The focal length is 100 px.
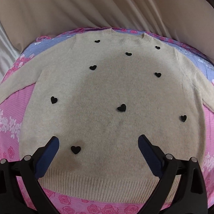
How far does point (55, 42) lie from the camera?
0.350 meters

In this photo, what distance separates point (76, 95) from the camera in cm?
22.6

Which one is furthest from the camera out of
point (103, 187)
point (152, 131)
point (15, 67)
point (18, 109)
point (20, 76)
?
point (15, 67)

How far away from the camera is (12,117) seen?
0.216 metres

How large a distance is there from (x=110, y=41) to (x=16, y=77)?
397 millimetres

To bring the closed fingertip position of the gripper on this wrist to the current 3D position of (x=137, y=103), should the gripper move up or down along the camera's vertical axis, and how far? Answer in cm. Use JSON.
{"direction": "up", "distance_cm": 4.3}

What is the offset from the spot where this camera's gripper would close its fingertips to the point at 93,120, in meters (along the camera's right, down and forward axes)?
(-0.015, -0.008, 0.074)

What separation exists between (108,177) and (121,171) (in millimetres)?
29

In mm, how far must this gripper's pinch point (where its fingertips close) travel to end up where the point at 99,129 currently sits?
68

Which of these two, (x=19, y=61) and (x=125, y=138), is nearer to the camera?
(x=125, y=138)

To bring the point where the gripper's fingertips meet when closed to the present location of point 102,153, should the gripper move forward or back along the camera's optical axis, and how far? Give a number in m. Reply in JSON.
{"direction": "forward", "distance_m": 0.048}

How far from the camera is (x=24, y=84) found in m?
0.260

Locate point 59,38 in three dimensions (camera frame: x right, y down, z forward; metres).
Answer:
(-0.216, -0.331, 0.362)

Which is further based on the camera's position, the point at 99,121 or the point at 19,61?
the point at 19,61

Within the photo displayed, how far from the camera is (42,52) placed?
31.3 centimetres

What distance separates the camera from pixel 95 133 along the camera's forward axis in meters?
0.194

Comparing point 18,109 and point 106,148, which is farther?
point 18,109

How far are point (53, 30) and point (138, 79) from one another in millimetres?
544

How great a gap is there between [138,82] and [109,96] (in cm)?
8.3

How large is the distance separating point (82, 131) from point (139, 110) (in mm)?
127

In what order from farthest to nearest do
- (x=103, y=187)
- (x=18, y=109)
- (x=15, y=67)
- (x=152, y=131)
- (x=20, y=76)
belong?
(x=15, y=67)
(x=20, y=76)
(x=18, y=109)
(x=152, y=131)
(x=103, y=187)

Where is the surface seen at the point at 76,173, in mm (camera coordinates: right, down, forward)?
(-57, 133, 162)

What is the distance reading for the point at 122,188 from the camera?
0.151 m

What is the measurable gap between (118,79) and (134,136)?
0.458ft

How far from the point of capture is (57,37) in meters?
0.371

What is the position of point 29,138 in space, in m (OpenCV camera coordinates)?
(-0.183, 0.076, 0.182)

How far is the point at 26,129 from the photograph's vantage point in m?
0.189
